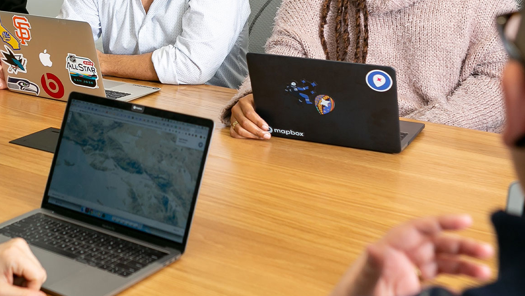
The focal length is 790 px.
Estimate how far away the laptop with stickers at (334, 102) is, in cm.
164.6
